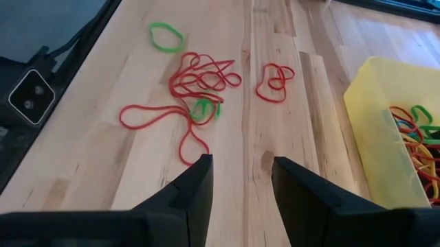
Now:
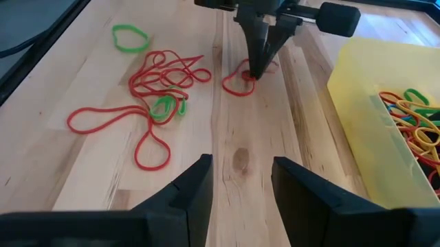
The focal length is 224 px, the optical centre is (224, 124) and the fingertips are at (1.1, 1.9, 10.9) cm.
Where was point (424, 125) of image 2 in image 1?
[427, 142]
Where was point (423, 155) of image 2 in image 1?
[422, 169]
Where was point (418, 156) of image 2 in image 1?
[418, 170]
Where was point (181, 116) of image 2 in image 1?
[216, 118]
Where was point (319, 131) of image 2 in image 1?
[334, 139]
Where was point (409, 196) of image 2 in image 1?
[407, 201]
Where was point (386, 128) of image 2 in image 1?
[393, 143]
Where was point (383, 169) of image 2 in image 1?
[387, 177]
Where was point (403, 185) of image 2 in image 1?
[403, 194]
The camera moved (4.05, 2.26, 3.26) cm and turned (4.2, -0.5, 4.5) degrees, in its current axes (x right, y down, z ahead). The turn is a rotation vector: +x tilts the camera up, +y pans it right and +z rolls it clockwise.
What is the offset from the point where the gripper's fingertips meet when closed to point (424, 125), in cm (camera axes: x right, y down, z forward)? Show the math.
Match in image 1: (427, 142)
Lens distortion: small
Without the rotation = (427, 142) rotated by (-4.2, 0.5, -4.5) degrees = (433, 142)
Parallax in y = 142 - 125 = 17 px
Pixels from centre = 142 - 124 = 18 px
Depth = (focal length * move down - pixels from centre * move ahead) / parallax = (224 * 2.26 - 18 * 3.26) / 17 = (506.24 - 58.68) / 17 = 447.56 / 17 = 26.3 cm
Right of the camera ~ 23.8 cm
Down from the camera ~ 0.2 cm
From the fingertips = (right, down, depth) - fingertips = (23.8, 0.2, 26.3) - (1.1, 1.9, 10.9) = (22.7, -1.7, 15.4) cm
Would the fingertips close on that exact spot? no
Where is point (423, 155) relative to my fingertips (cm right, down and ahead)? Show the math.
Match in image 1: (422, 169)
Lens distortion: small, but the shift is too small to rely on once the turn is undone
Depth by eye ~ 23.3 cm
Right of the camera ~ 21.0 cm
Down from the camera ~ 3.3 cm
From the fingertips = (right, down, depth) - fingertips = (21.0, 3.3, 23.3) - (1.1, 1.9, 10.9) = (19.9, 1.4, 12.4) cm
Would the fingertips close on that exact spot? no
